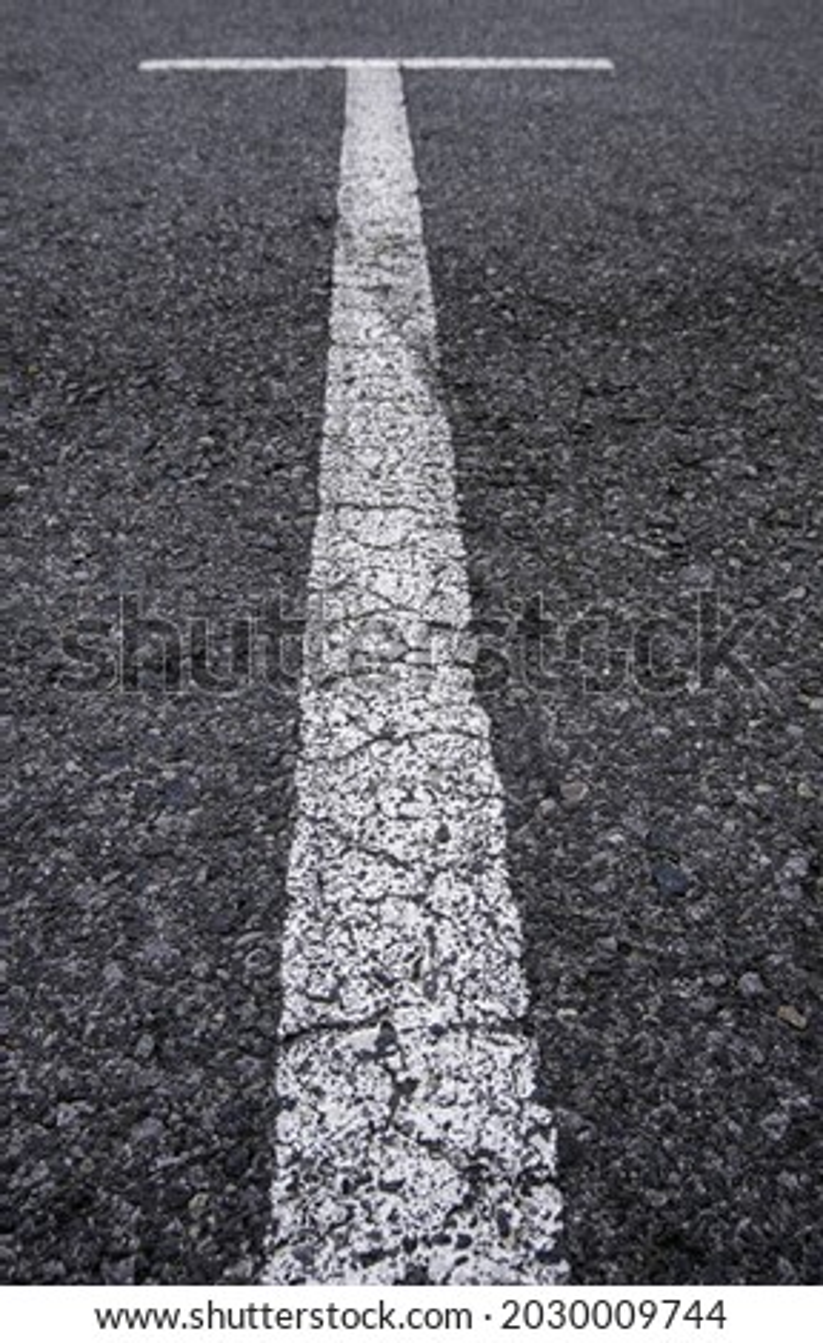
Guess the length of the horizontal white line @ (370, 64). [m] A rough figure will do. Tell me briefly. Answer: It's about 0.9 m long.
